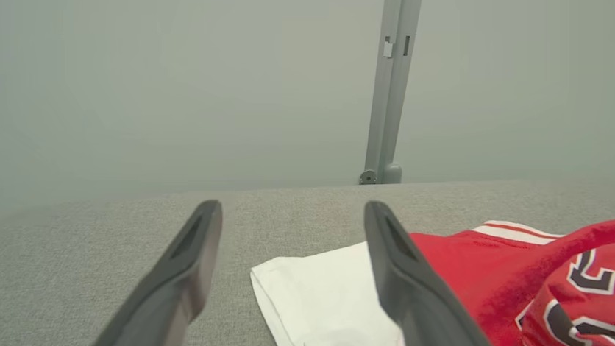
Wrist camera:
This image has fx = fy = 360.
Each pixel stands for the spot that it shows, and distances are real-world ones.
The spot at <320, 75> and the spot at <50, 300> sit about five hundred thirty-nine millimetres from each other.
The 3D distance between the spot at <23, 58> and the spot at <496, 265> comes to seven hundred twenty-two millimetres.
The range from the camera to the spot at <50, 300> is two hundred fifty-two millimetres.
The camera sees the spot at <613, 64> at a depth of seven hundred fifty-two millimetres.
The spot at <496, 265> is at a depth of two hundred fifty-six millimetres.
